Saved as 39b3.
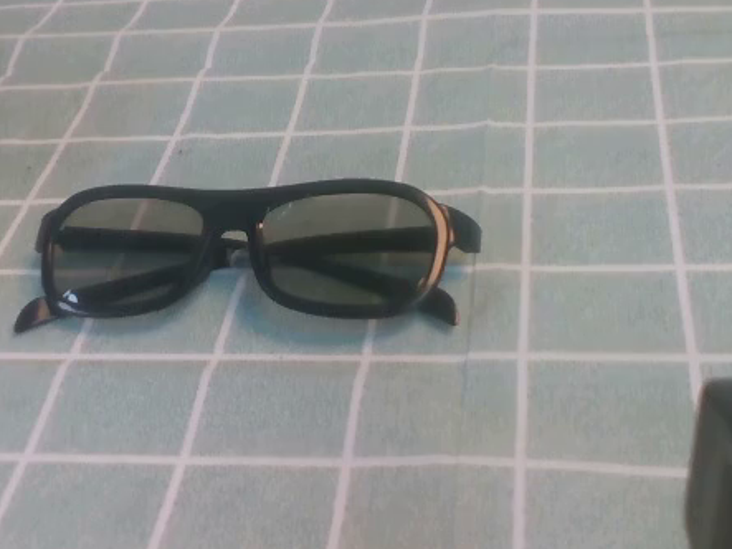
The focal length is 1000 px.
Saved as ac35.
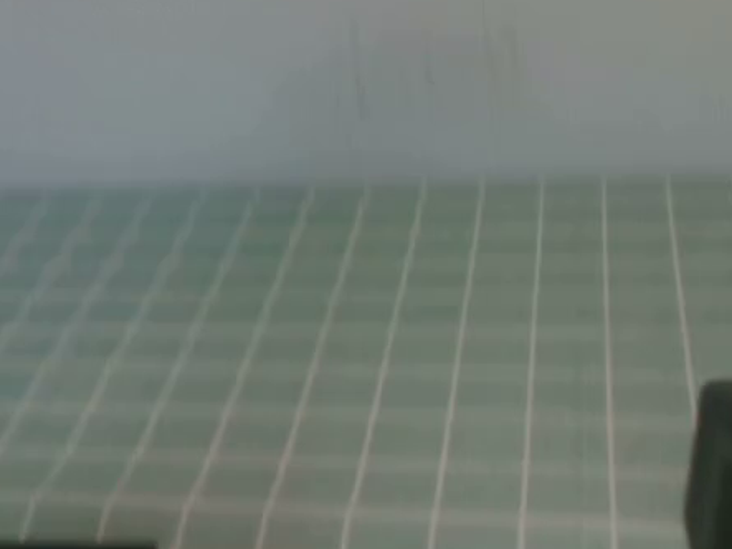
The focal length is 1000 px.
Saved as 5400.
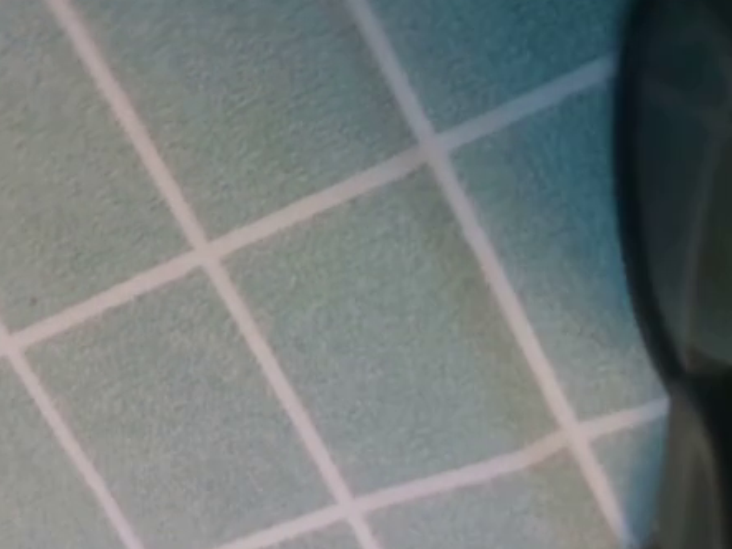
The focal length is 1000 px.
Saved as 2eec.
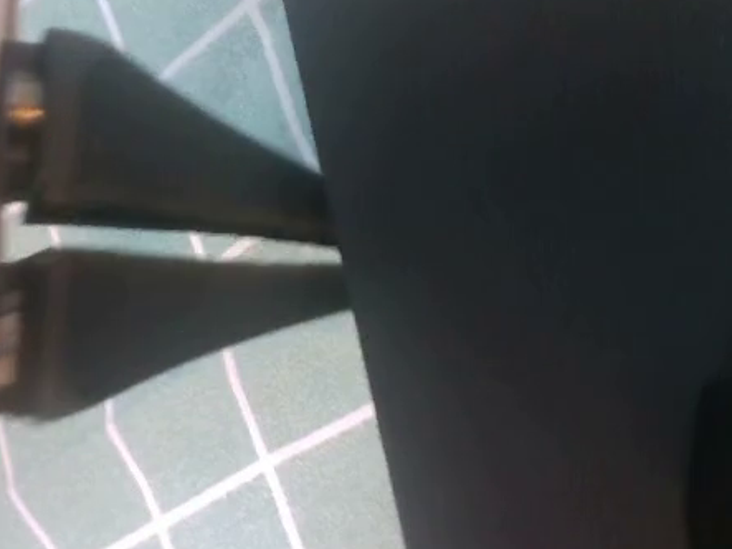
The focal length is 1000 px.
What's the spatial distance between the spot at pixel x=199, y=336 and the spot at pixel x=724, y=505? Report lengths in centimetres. 9.2 centimeters
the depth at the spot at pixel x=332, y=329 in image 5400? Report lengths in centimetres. 16.1 centimeters
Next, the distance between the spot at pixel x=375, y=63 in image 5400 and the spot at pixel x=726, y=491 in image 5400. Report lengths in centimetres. 7.9 centimeters
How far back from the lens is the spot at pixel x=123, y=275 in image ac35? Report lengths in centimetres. 85.7 centimeters
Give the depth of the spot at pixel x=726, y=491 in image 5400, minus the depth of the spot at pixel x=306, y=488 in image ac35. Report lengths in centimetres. -53.3 centimeters
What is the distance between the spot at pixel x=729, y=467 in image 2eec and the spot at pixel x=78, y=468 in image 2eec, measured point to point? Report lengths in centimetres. 20.8 centimeters
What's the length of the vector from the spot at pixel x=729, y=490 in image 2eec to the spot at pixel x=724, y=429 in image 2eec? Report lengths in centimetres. 0.7 centimeters
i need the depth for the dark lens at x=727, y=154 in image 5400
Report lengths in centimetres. 13.8 centimeters
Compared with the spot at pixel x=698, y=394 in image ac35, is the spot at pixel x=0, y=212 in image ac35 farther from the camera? Yep
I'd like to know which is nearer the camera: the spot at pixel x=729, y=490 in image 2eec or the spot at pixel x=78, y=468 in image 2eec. The spot at pixel x=729, y=490 in image 2eec
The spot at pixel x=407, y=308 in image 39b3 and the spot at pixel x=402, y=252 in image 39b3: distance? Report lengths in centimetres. 2.5 centimeters
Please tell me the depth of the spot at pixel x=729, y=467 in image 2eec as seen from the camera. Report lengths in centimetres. 10.3 centimeters
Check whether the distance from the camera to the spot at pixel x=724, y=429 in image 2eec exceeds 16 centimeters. Nope
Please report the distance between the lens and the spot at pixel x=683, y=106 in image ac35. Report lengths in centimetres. 78.4 centimeters
